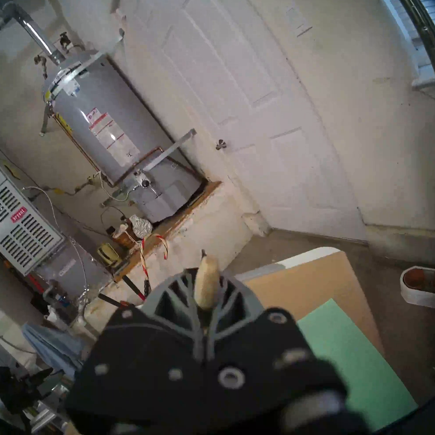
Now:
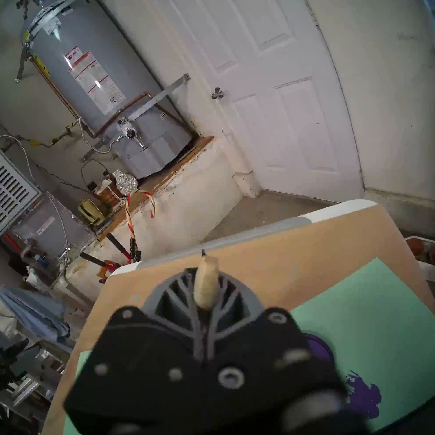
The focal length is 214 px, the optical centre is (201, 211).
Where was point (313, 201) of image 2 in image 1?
[319, 238]
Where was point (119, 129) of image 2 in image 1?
[135, 179]
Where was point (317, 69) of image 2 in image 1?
[305, 120]
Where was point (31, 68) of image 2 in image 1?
[54, 124]
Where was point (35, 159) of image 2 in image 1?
[59, 206]
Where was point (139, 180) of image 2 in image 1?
[154, 224]
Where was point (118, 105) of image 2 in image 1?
[134, 158]
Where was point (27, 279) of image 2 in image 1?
[48, 318]
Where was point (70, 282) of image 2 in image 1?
[87, 322]
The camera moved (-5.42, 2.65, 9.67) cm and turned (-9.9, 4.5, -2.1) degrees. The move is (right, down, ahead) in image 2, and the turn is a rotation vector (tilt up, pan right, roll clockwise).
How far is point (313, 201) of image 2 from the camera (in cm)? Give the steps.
Same point in image 1: (319, 238)
Lens distortion: too large to triangulate
Depth ≈ 144.2 cm
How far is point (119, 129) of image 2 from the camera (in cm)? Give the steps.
Same point in image 1: (135, 179)
Lens distortion: small
Corrected for the turn = (135, 179) rotated by (9.9, -4.5, 2.1) degrees = (115, 135)
Disparity in y = 135 - 129 = 6 px, too small to triangulate
Depth ≈ 142.9 cm
